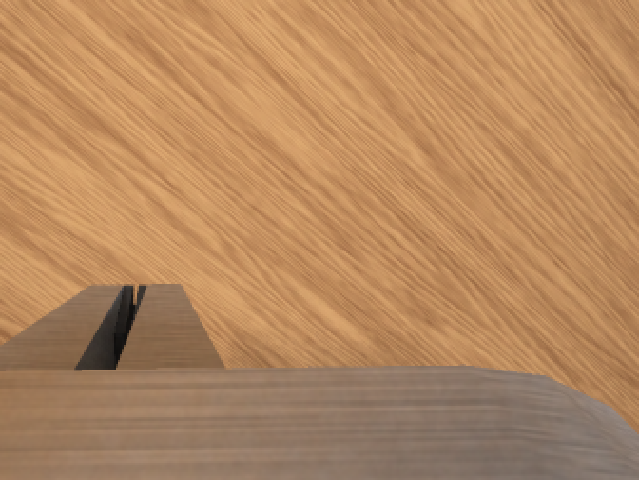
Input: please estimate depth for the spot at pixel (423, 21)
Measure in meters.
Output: Close to 0.275 m.
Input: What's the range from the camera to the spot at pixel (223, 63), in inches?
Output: Its depth is about 10.4 in.
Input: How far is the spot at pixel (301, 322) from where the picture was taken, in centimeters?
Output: That's 33.1 cm.
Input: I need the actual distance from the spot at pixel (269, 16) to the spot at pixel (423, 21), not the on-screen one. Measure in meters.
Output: About 0.067 m apart.
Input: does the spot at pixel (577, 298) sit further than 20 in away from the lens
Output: no
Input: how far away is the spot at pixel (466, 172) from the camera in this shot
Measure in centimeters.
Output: Approximately 31.1 cm.
